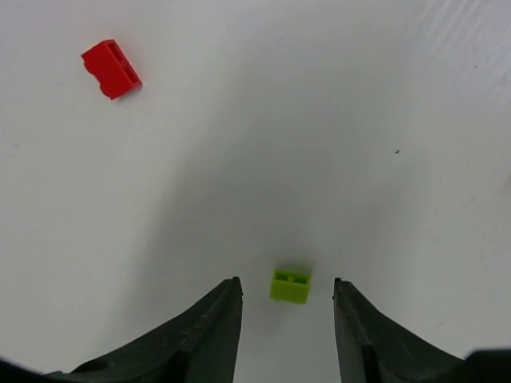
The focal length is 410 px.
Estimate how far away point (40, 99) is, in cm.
14.5
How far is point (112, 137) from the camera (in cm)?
15.0
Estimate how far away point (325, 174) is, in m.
0.152
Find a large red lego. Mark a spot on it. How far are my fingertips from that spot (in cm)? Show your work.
Where the fingertips would meet: pixel (285, 289), depth: about 14.9 cm
Large red lego: pixel (106, 62), depth: about 13.3 cm
Ahead = object depth - fingertip depth = 13.3 - 14.9 = -1.6 cm
Right of the fingertips: about -5.8 cm
Down from the fingertips: about -7.6 cm
Distance = sqrt(ahead^2 + right^2 + down^2) = sqrt((-1.6)^2 + (-5.8)^2 + (-7.6)^2) = 9.7 cm
